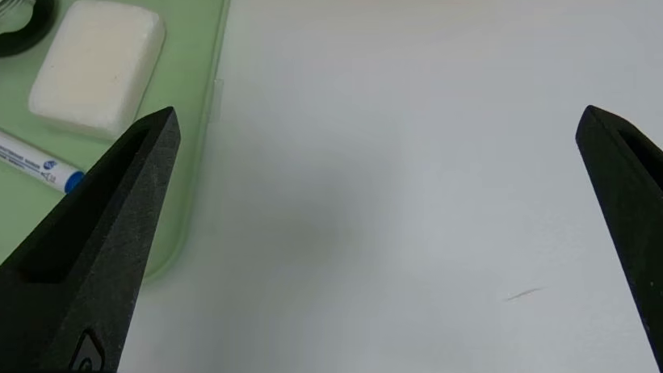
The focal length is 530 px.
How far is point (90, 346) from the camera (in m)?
0.07
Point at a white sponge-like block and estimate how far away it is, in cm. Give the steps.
Pixel: (102, 55)
Endpoints: (72, 130), (122, 4)
Apparent span = √((122 − 72)² + (130 − 4)²) = 136 px
True span ≈ 8.6 cm
Distance = focal length × true span ÷ apparent span = 530 × 8.6 ÷ 136 = 33.5 cm
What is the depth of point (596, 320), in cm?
29.4
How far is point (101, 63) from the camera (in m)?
0.32
